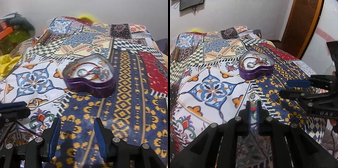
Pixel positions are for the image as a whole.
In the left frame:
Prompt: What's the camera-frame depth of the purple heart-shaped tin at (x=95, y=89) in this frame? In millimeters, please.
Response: 162 millimeters

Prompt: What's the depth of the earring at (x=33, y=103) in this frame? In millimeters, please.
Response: 190 millimeters

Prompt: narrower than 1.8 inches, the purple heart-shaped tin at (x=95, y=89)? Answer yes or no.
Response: no

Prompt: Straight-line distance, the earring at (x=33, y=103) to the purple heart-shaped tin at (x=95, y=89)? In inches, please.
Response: 4.8 inches

